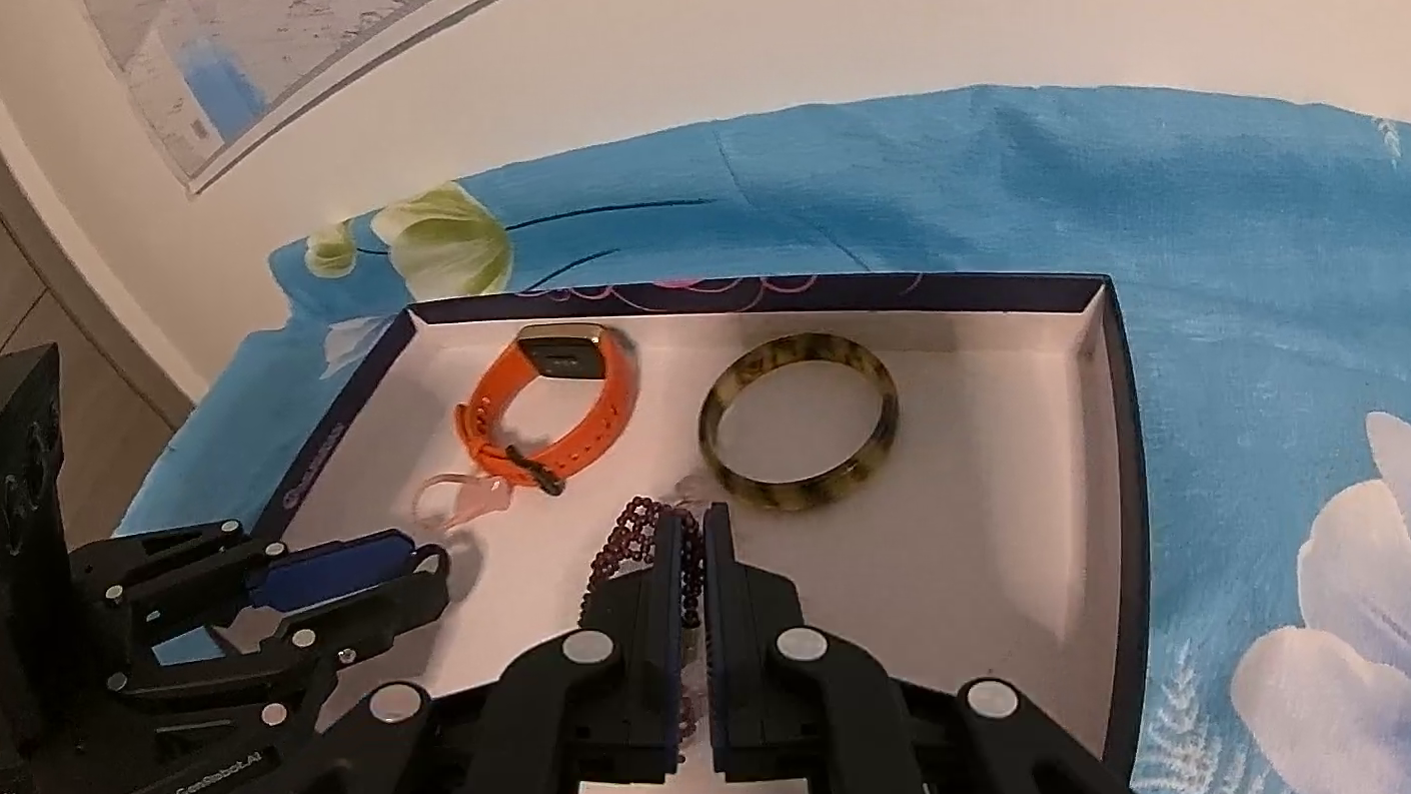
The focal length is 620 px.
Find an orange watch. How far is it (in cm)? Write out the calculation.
Position in the image: (568, 349)
Edges: (493, 475), (612, 331)
Apparent size = √((612 − 493)² + (475 − 331)²) = 187 px
Real size ≈ 6.5 cm
Distance from the camera = focal length × real size ÷ apparent size = 620 × 6.5 ÷ 187 = 21.6 cm
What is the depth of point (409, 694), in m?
0.065
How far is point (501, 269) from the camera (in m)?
0.353
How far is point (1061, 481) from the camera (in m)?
0.140
